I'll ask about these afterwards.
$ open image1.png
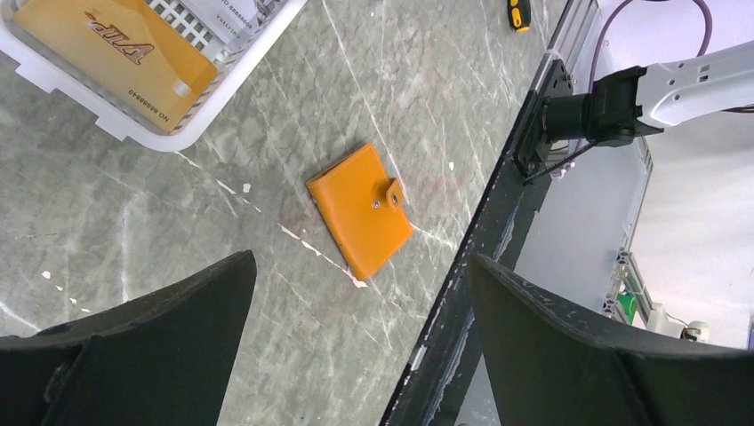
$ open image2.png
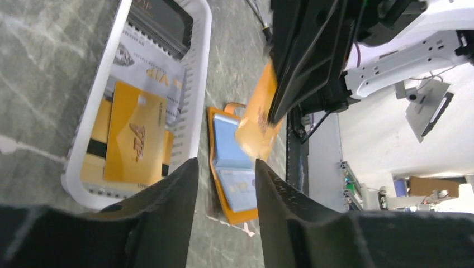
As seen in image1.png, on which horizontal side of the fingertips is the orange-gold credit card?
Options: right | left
left
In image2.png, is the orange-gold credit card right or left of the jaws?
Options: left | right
left
